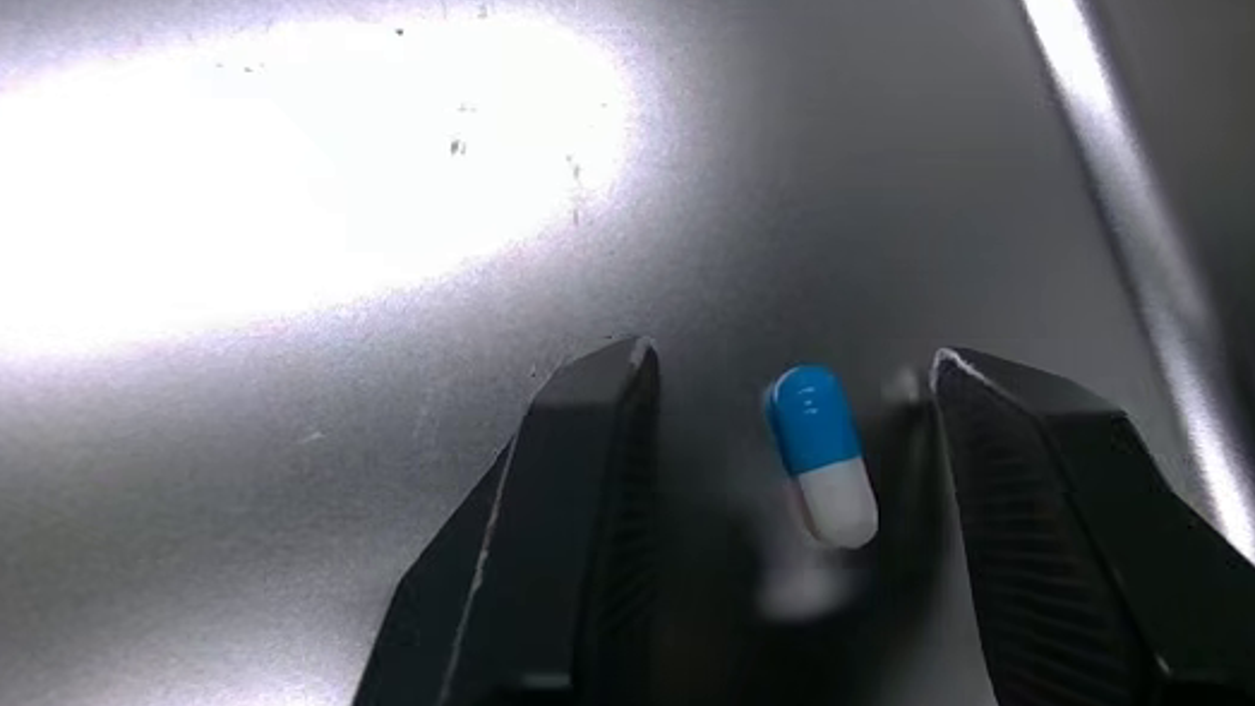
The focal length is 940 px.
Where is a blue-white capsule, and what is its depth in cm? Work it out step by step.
Location: (809, 419)
Edges: (793, 368), (852, 546)
Size in the image = sqrt((852 - 793)**2 + (546 - 368)**2) = 188 px
True size ~ 2.0 cm
Depth = focal length * true size / size in the image = 940 * 2.0 / 188 = 10.0 cm
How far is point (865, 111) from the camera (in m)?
0.113
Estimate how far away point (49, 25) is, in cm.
10.3
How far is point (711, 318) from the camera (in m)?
0.106
